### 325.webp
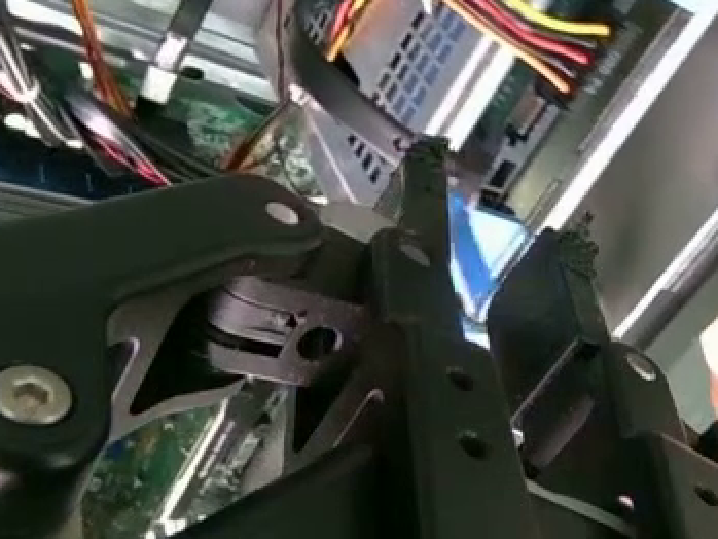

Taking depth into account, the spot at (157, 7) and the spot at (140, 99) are 0.058 meters apart.
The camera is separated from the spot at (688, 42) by 0.192 meters.
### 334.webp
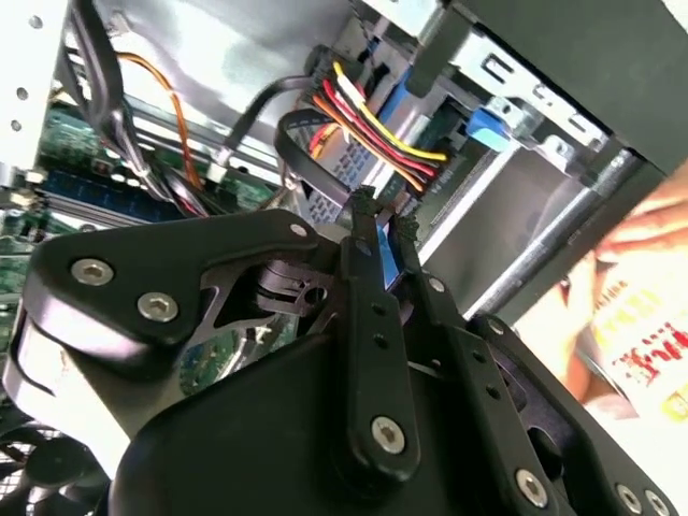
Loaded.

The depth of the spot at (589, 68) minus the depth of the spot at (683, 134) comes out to -0.027 meters.
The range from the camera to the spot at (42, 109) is 0.119 meters.
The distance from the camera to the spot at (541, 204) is 0.218 meters.
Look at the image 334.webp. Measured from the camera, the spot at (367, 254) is 0.117 meters away.
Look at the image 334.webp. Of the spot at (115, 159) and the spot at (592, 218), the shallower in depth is the spot at (592, 218).
